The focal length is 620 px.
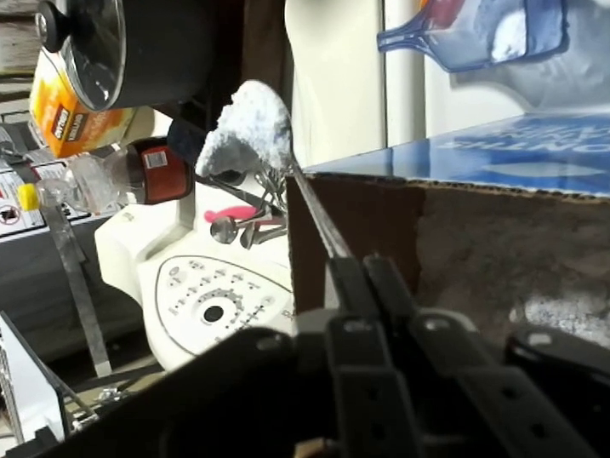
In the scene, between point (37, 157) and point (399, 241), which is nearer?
point (399, 241)

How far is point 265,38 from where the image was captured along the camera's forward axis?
67.2 cm

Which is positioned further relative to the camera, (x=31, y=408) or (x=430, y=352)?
(x=31, y=408)

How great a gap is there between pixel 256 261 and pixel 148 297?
0.175 metres

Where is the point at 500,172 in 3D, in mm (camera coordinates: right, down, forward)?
(81, -24, 269)

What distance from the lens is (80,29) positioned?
679mm

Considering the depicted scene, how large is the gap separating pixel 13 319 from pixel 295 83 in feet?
2.713

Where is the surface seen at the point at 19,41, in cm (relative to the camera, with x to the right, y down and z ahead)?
(-93.8, -61.7, 197.5)

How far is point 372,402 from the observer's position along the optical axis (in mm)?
98

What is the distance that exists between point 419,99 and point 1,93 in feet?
5.927

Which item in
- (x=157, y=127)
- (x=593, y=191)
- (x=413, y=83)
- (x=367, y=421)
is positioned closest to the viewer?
(x=367, y=421)

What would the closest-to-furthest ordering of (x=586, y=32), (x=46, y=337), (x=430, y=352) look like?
(x=430, y=352)
(x=586, y=32)
(x=46, y=337)

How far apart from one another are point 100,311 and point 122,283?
0.251m

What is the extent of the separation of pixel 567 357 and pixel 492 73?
1.420 ft

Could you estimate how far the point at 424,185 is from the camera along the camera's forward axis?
10.53 inches

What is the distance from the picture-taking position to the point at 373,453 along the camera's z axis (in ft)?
0.283

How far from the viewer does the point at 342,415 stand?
0.095 m

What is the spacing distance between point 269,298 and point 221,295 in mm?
77

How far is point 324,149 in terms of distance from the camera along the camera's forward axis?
674 mm

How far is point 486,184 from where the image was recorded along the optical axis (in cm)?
24.8

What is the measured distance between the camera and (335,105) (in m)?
0.641

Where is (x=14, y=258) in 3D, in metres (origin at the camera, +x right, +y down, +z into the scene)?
(-0.556, 0.056, 1.152)
